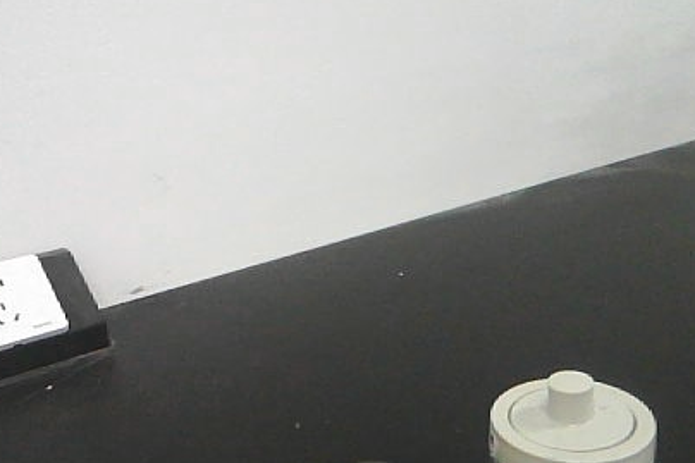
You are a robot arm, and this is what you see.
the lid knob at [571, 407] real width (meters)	0.02
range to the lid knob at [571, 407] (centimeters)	41
